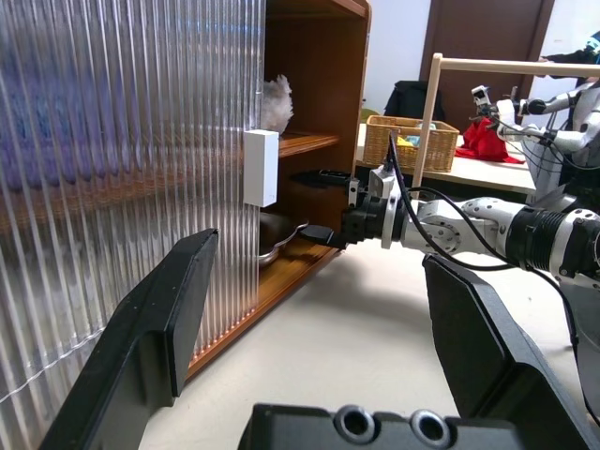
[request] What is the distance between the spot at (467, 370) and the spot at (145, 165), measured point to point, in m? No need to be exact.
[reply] Approximately 0.19m.
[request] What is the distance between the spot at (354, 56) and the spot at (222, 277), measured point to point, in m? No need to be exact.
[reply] Approximately 0.29m.
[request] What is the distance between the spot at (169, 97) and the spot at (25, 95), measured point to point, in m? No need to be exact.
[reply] Approximately 0.07m.
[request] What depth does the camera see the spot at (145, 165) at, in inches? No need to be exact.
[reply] Approximately 8in.
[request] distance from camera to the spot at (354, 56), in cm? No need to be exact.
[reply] Approximately 42cm.
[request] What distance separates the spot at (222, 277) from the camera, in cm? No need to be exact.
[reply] Approximately 29cm.
